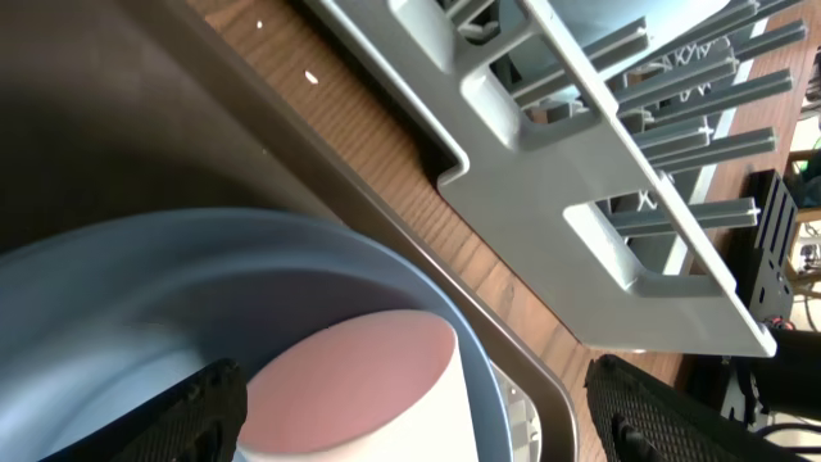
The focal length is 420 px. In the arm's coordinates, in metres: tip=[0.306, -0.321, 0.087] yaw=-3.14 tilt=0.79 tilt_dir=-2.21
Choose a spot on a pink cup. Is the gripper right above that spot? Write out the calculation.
Pink cup: at (353, 377)
Going straight down, the gripper lands at: (314, 345)
Gap right in the image ≈ 0.005 m
Gap up in the image ≈ -0.008 m
Image right, in the arm's axes = (cos(yaw), sin(yaw)) = (cos(-3.14), sin(-3.14)) = (-1.000, -0.002)
Image up, in the arm's axes = (-sin(yaw), cos(yaw)) = (0.002, -1.000)
Move = gap right × image right + gap up × image up = 0.005 × (-1.000, -0.002) + (-0.008) × (0.002, -1.000) = (-0.005, 0.008) m
Target = tip + move = (0.306, -0.321) + (-0.005, 0.008) = (0.301, -0.313) m
Length of the move = √((-0.005)² + 0.008²) = 0.009 m
Lined up (within 0.02 m)? 0.009 < 0.02, so yes
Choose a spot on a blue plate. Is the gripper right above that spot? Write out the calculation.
Blue plate: at (130, 295)
Going straight down, the gripper lands at: (314, 345)
Gap right in the image ≈ -0.059 m
Gap up in the image ≈ 0.018 m
Image right, in the arm's axes = (cos(yaw), sin(yaw)) = (cos(-3.14), sin(-3.14)) = (-1.000, -0.002)
Image up, in the arm's axes = (-sin(yaw), cos(yaw)) = (0.002, -1.000)
Move = gap right × image right + gap up × image up = -0.059 × (-1.000, -0.002) + 0.018 × (0.002, -1.000) = (0.059, -0.018) m
Target = tip + move = (0.306, -0.321) + (0.059, -0.018) = (0.365, -0.339) m
Length of the move = √(0.059² + (-0.018)²) = 0.062 m
Lined up (within 0.02 m)? 0.062 ≥ 0.02, so no
